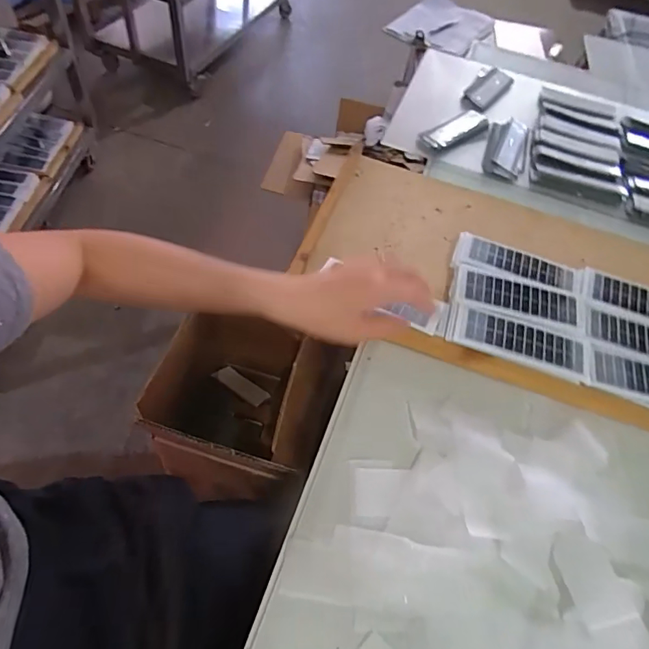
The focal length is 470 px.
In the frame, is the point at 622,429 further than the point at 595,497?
Yes

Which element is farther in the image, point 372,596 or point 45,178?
point 45,178

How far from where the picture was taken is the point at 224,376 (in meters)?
1.039

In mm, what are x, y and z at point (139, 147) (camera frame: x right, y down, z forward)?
(-729, -698, 1863)

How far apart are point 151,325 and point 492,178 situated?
1.013m

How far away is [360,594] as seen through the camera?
382mm

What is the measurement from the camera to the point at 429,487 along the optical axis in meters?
0.431

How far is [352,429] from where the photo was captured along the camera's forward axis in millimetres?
465

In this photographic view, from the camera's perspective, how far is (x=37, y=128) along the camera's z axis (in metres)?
1.619

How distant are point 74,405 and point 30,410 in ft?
0.357

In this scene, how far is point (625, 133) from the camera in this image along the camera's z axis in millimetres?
850

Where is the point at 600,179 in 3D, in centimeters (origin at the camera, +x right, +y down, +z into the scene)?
(43.2, -22.7, 74.0)

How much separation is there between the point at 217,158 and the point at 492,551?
173.5cm

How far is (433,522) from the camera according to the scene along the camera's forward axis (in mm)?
410

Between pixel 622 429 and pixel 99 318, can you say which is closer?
pixel 622 429

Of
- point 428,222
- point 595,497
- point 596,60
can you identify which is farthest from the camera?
point 596,60

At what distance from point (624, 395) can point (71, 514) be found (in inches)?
22.78

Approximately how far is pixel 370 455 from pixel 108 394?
1.017 meters

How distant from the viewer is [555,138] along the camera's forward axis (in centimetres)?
79.1

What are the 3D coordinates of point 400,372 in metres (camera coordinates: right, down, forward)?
(0.082, 0.052, 0.511)

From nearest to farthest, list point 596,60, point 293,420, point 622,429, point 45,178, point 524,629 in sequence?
point 524,629, point 622,429, point 293,420, point 596,60, point 45,178

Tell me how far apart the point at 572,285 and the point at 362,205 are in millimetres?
294

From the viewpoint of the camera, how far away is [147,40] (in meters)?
2.372
